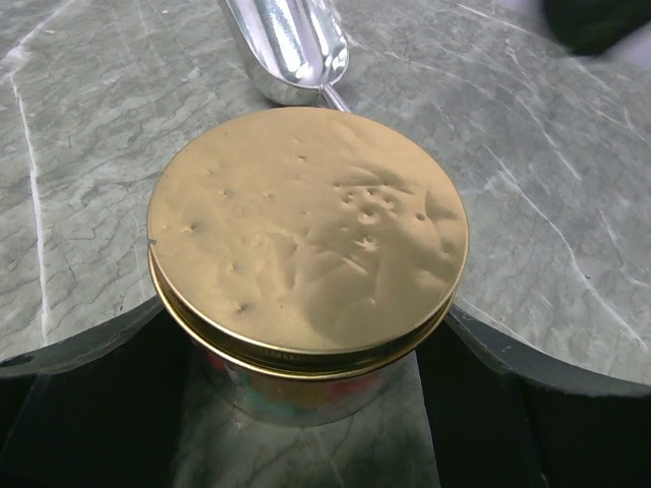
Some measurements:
Compute the depth of the gold lid @ (308, 231) in camera coordinates. Give it in cm. No need to be exact. Tell me briefly. -> Estimated at 10 centimetres.
Is the gold lid @ (308, 231)'s width under 20 centimetres? -> Yes
How far into the scene is the metal spoon, counting from the camera? Give it in cm. No need to be exact. Tell me briefly. -> Depth: 23 centimetres.
